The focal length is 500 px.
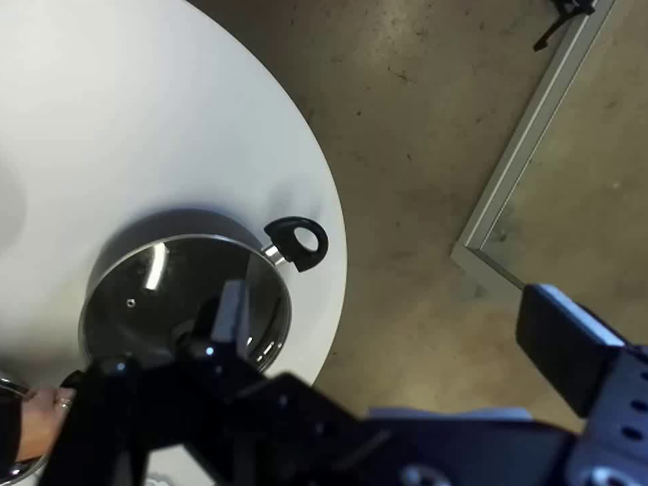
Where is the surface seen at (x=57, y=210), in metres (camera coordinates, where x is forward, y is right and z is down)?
(0.566, -0.316, -0.039)

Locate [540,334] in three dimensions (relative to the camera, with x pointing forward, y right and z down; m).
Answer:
(0.153, 0.064, 0.027)

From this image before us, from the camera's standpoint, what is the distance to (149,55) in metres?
0.53

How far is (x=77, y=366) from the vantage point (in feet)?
2.20

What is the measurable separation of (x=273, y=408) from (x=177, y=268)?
0.48m

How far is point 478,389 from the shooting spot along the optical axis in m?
2.27

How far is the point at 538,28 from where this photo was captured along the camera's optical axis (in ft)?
5.16

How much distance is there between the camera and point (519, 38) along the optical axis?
5.140 feet

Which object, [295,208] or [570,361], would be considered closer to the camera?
[570,361]

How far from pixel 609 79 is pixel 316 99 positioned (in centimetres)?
98.5

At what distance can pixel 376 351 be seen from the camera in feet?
6.47

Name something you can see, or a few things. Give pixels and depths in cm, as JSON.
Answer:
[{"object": "floor", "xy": [430, 283], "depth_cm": 189.6}]

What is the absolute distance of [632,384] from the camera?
10.5 centimetres

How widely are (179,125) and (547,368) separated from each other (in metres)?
0.51

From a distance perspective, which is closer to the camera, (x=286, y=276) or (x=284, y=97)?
(x=284, y=97)

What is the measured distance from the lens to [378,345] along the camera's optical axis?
6.427ft

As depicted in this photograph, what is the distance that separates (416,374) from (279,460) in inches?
83.05

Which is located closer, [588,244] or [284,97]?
[284,97]
